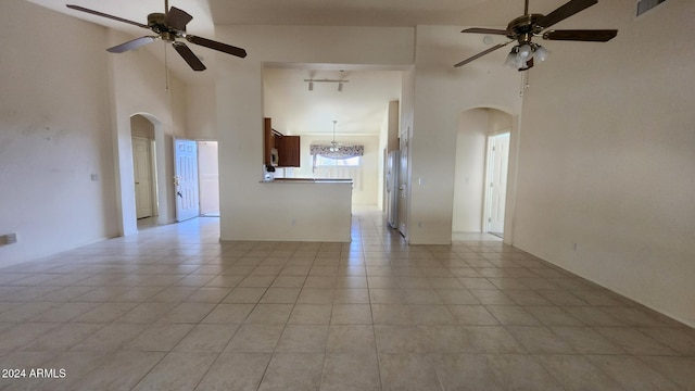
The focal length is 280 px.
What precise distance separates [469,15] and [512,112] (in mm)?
1624

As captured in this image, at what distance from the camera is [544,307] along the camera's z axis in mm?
2529

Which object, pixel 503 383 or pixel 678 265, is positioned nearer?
pixel 503 383

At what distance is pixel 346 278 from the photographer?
125 inches

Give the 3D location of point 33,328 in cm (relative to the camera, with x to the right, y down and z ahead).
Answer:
(-238, 101, 211)

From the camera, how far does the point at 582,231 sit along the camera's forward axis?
3307 mm

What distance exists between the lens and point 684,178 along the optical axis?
7.59 ft

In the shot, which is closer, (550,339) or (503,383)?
(503,383)

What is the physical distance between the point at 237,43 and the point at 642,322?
5.86m

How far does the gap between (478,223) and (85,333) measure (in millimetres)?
6052

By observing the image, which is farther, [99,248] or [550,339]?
[99,248]

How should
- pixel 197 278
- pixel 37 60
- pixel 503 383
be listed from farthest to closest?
1. pixel 37 60
2. pixel 197 278
3. pixel 503 383

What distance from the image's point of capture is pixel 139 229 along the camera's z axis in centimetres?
577

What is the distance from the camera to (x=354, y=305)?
2.53 meters

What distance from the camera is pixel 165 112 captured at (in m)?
6.11

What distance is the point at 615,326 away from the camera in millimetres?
2238

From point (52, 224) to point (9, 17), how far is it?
8.71 ft

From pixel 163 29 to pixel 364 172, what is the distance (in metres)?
8.40

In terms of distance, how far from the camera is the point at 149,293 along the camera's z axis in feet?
8.94

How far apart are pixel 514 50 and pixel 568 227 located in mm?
2304

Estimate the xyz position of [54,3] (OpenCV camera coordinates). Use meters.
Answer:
(-3.96, -2.59, 3.77)

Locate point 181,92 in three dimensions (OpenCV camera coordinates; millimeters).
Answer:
(-3974, -2463, 6684)

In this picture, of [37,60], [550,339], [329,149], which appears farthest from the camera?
[329,149]
